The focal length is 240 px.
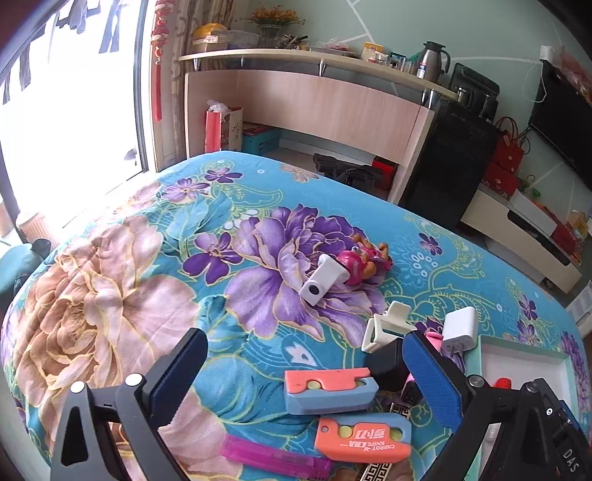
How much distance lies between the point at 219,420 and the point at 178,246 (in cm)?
19.3

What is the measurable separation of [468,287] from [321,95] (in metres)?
1.341

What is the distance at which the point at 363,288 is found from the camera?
0.257 meters

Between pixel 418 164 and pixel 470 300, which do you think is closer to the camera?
pixel 470 300

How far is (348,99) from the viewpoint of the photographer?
1.169 metres

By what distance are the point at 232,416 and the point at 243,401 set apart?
15mm

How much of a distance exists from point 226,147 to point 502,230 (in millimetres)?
1726

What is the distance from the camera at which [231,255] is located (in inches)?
10.24

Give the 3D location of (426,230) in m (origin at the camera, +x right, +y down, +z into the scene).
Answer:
(0.222, -0.022, 0.355)

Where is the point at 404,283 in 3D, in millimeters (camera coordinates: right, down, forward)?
(136, 52, 267)

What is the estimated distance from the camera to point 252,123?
1518 mm

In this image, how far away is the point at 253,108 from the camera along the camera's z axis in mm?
1432

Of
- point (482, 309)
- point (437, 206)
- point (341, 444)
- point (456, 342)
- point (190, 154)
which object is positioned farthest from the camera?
point (190, 154)

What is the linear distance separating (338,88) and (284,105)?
0.375 metres

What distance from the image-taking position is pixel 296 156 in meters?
1.617

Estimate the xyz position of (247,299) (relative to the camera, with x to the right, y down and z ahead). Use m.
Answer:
(-0.048, 0.057, 0.222)

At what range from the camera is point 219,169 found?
41.1 cm

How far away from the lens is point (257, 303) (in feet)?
0.726

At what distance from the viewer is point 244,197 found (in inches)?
13.91

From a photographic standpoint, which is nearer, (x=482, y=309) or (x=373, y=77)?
(x=482, y=309)

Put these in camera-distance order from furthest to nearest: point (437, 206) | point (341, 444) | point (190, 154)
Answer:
point (190, 154), point (437, 206), point (341, 444)

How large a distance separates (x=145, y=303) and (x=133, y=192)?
0.229 meters
